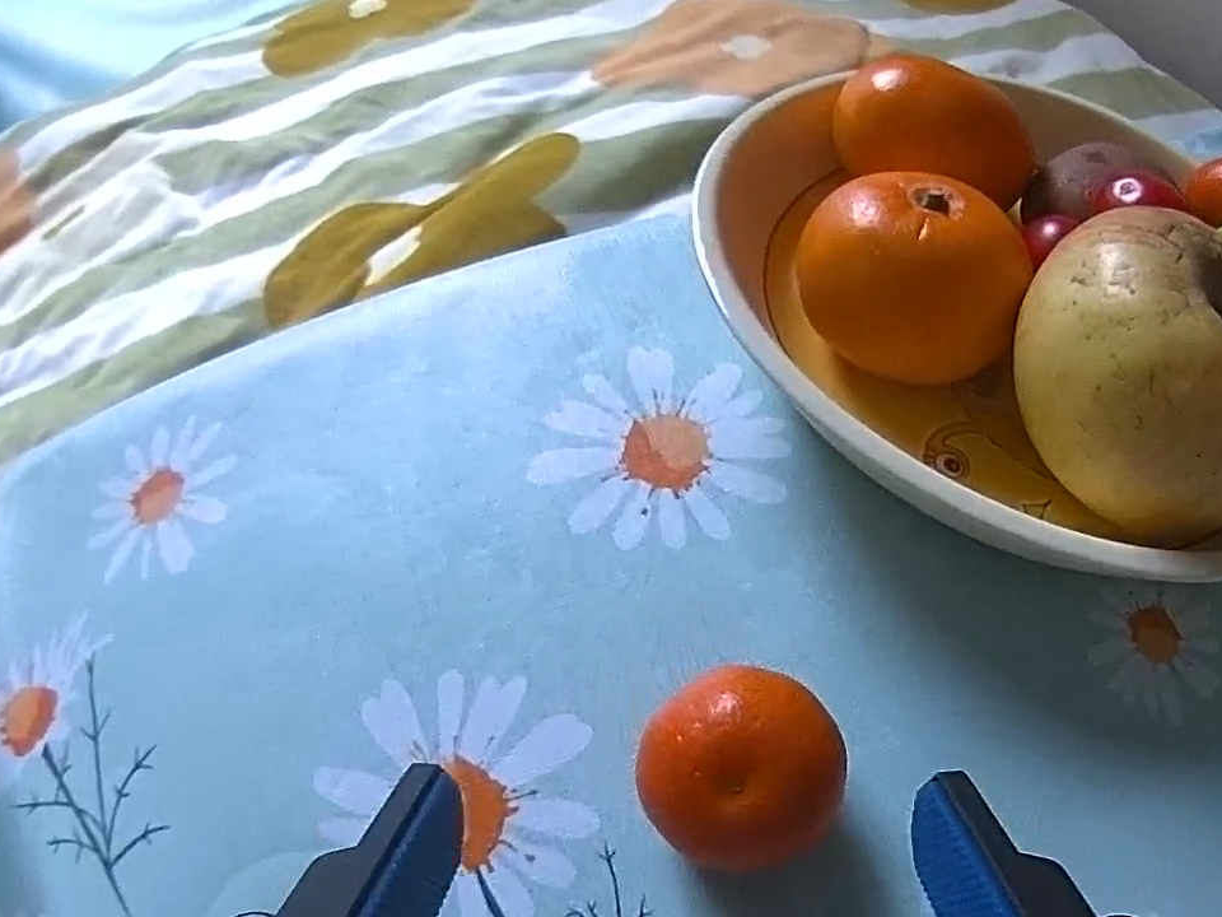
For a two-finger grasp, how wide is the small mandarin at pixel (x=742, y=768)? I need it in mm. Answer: Around 35 millimeters, I'd say.
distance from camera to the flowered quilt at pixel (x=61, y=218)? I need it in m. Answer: 0.560 meters from the camera.
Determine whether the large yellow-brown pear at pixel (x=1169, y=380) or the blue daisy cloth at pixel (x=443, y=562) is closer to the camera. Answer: Pretty sure it's the large yellow-brown pear.
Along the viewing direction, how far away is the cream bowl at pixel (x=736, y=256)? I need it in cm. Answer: I'd estimate 18.3 centimeters.
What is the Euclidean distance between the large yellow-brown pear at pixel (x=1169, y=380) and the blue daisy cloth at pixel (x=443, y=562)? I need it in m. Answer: approx 0.156 meters
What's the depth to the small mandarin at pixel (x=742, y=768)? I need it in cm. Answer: That's 12.3 centimeters.
